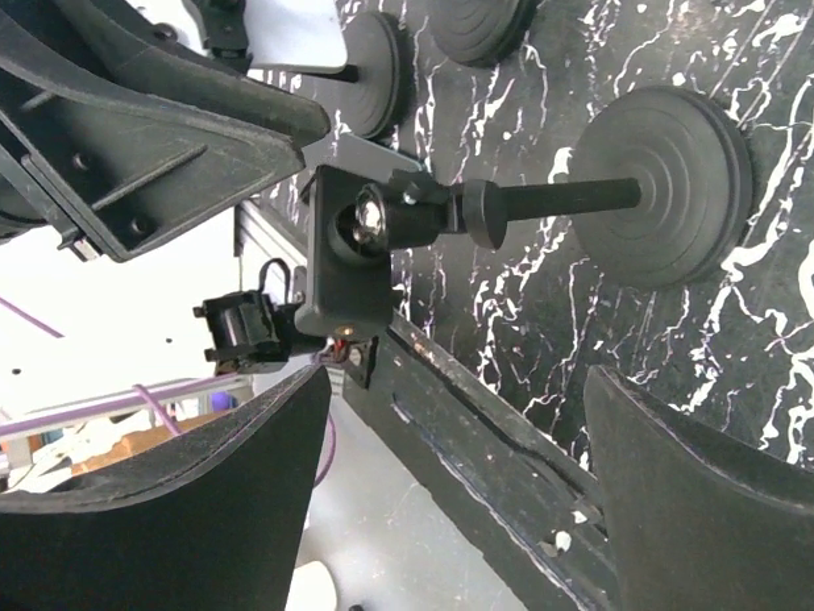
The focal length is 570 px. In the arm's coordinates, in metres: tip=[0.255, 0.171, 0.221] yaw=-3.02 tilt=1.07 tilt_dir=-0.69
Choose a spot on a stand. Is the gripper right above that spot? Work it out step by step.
Stand: at (484, 8)
Going straight down, the gripper lands at: (791, 296)
Offset right in the picture: about -0.209 m
Offset up in the picture: about 0.177 m
Picture right, in the arm's axes = (cos(yaw), sin(yaw)) = (cos(-3.02), sin(-3.02)) = (-0.993, -0.121)
Picture up, in the arm's axes = (-sin(yaw), cos(yaw)) = (0.121, -0.993)
Move = offset right * picture right + offset up * picture up = -0.209 * (-0.993, -0.121) + 0.177 * (0.121, -0.993) = (0.229, -0.150) m
Target = tip + move = (0.255, 0.171) + (0.229, -0.150) = (0.484, 0.021) m
Length of the move = sqrt(0.229^2 + (-0.150)^2) = 0.274 m
Lined up (within 0.02 m)? 0.274 >= 0.02, so no
